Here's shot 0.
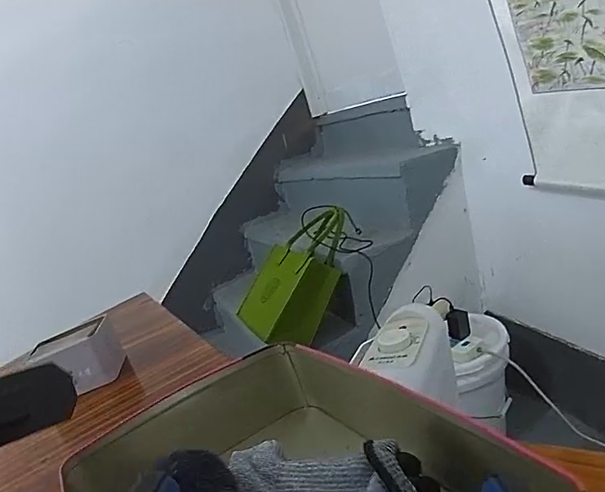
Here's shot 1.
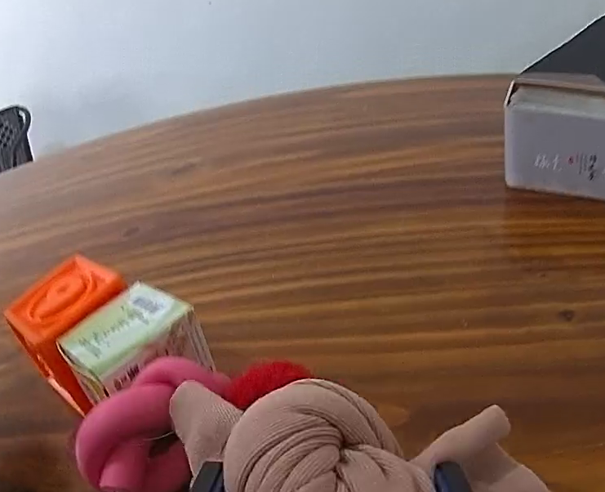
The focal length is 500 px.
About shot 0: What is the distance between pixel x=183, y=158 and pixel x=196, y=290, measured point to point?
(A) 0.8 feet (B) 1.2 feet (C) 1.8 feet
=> (C)
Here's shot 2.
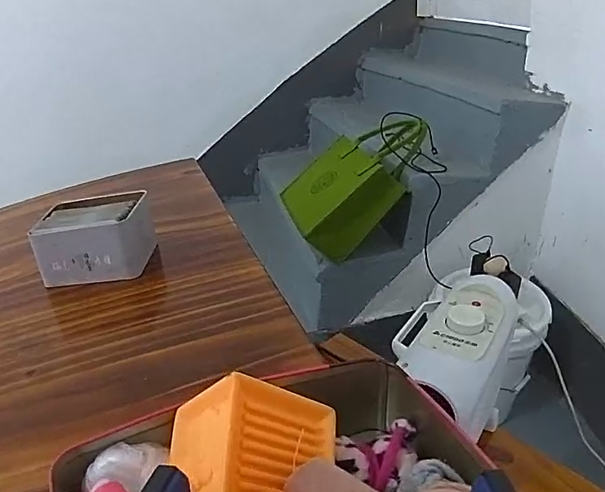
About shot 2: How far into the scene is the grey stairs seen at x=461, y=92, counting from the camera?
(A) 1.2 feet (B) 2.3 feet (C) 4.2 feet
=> (C)
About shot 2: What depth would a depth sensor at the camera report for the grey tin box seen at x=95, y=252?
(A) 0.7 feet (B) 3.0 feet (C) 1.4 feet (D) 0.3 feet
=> (C)
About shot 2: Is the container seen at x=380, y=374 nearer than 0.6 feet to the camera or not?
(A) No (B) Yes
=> (A)
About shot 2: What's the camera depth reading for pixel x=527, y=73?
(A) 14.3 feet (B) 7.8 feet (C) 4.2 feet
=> (C)
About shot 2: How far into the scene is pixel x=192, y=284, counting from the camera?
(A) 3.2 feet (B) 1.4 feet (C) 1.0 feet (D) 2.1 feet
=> (B)
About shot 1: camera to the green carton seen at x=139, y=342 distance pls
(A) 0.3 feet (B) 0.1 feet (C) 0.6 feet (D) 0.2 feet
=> (C)
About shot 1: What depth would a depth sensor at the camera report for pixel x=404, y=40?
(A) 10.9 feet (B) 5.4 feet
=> (B)
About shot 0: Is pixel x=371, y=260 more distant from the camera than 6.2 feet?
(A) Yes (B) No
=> (B)
